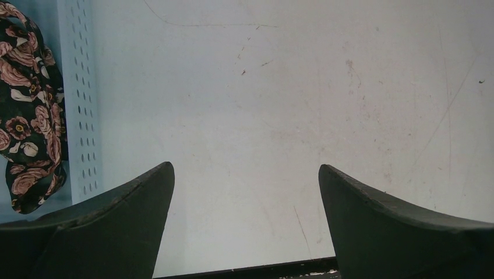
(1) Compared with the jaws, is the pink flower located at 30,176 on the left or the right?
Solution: left
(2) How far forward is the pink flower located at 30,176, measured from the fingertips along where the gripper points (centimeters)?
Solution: 4.1
